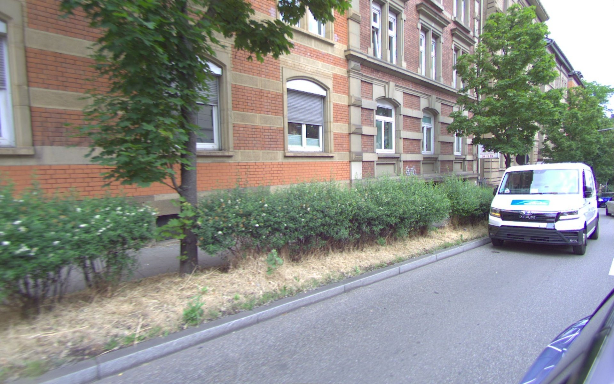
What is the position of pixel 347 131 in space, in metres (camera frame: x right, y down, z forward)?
(1.52, -1.86, 10.82)

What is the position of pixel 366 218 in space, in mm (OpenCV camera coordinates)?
(1229, 561, 6085)

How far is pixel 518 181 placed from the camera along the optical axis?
32.4ft

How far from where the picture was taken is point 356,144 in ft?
36.2

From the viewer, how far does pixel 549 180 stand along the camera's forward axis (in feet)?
30.7

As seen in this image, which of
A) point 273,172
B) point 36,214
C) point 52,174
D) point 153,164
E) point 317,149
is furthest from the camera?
point 317,149

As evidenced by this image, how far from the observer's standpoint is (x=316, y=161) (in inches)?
386

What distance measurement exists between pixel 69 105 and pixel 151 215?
139 inches

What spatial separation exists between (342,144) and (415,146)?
508 centimetres

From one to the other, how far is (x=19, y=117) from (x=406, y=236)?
777 centimetres

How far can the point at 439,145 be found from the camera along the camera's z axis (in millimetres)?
15788

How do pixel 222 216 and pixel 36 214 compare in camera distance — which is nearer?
pixel 36 214

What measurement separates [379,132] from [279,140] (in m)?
5.83

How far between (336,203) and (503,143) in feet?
33.4

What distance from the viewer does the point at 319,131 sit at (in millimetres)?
10186

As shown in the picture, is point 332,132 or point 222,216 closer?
point 222,216

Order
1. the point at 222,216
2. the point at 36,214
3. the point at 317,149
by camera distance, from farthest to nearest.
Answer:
the point at 317,149, the point at 222,216, the point at 36,214

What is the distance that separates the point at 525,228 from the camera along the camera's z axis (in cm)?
778

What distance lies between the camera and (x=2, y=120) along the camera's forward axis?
510 cm

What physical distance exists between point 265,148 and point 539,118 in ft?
38.0

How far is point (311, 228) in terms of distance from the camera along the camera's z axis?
5068 millimetres

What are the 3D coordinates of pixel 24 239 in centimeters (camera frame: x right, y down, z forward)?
(-231, 41, 263)

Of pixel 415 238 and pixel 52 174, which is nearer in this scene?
pixel 52 174
